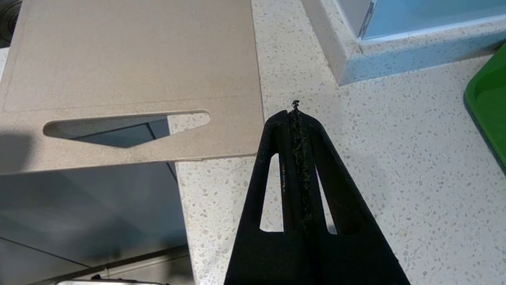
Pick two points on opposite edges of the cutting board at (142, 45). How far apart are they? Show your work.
Real size ~ 25.2 cm
Edges: (8, 55), (254, 37)
Apparent size = sqrt((254 - 8)**2 + (55 - 37)**2) = 247 px
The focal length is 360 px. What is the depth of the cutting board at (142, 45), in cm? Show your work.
Distance = focal length * real size / apparent size = 360 * 25.2 / 247 = 36.7 cm
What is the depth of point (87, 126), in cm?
33.0
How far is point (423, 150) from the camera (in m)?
0.337
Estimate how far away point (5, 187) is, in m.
0.416
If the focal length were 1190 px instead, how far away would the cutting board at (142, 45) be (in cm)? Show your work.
Distance = focal length * real size / apparent size = 1190 * 25.2 / 247 = 121.4 cm
